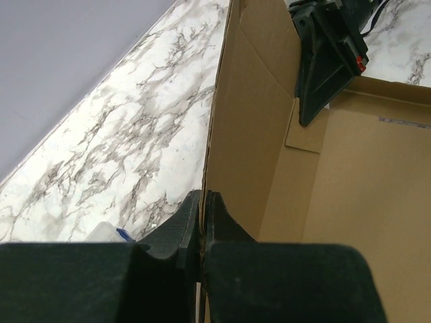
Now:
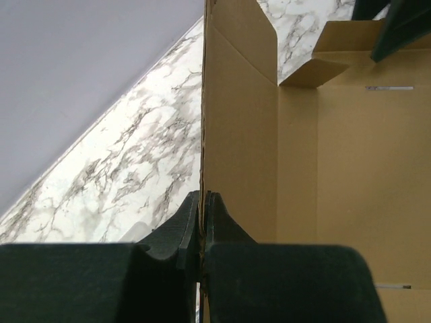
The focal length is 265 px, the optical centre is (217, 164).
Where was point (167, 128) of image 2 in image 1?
[133, 124]
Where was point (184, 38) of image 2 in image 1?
[148, 33]
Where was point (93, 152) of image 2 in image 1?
[56, 154]
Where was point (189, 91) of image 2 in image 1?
[154, 85]
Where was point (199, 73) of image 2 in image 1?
[164, 67]
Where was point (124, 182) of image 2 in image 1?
[89, 183]
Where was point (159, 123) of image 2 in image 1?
[124, 120]
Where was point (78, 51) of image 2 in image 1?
[31, 47]
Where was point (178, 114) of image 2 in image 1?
[143, 110]
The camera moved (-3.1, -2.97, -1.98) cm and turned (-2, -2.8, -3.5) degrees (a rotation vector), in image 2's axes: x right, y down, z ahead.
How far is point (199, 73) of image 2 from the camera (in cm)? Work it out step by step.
In image 1: (164, 67)
Lens distortion: small
Corrected for the turn = (164, 67) rotated by (2, 2.8, 3.5) degrees = (183, 55)
Disparity in y = 55 − 73 = -18 px
Pixels from centre = 55 − 164 = -109 px
Depth = (focal length × move down − pixels from centre × move ahead) / disparity = (265 × (-2.97) − (-109) × (-1.98)) / (-18) = (-787.05 − 215.82) / (-18) = -1002.87 / (-18) = 55.7 cm
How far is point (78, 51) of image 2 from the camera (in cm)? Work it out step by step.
In image 1: (31, 47)
Lens distortion: small
Corrected for the turn = (31, 47) rotated by (2, 2.8, 3.5) degrees = (54, 29)
Disparity in x = 54 − 78 = -24 px
Pixels from centre = 54 − 217 = -163 px
Depth = (focal length × move right − pixels from centre × move ahead) / disparity = (265 × (-3.1) − (-163) × (-1.98)) / (-24) = (-821.5 − 322.74) / (-24) = -1144.24 / (-24) = 47.7 cm
